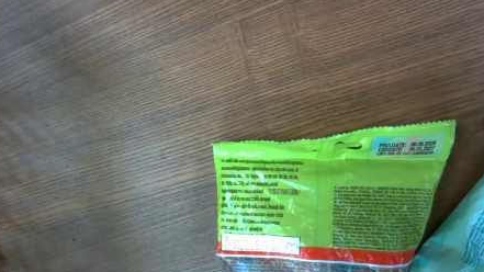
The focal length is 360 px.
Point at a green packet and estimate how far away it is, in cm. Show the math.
Position in the image: (326, 197)
Opposite edges: (218, 249), (416, 246)
Size in the image = √((416 − 218)² + (249 − 246)²) = 198 px
Real size ≈ 12.3 cm
Distance from the camera = focal length × real size / size in the image = 360 × 12.3 / 198 = 22.4 cm
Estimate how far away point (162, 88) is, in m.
0.254
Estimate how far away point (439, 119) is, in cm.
23.1
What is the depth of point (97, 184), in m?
0.269
